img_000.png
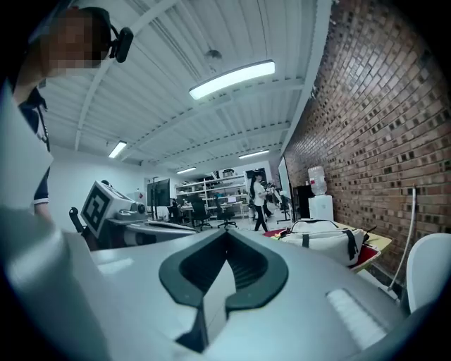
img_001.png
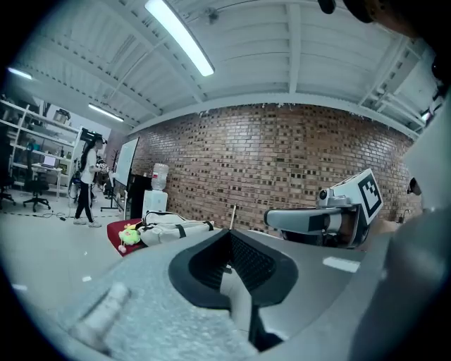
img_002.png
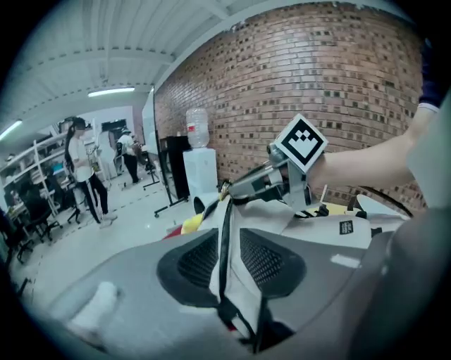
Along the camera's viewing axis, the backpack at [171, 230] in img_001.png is 39cm out.
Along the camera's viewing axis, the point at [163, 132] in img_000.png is 227cm out.
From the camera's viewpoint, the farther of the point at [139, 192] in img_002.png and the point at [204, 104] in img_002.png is the point at [139, 192] in img_002.png.
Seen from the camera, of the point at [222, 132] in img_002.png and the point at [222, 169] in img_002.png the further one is the point at [222, 169] in img_002.png.
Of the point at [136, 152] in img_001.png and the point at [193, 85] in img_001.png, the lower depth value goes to the point at [193, 85] in img_001.png.
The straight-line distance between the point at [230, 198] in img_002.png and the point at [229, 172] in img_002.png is 115cm.
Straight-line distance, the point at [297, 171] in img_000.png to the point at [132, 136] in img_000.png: 495cm.
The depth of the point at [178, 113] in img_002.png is 172cm.
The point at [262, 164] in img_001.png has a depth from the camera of 133cm.
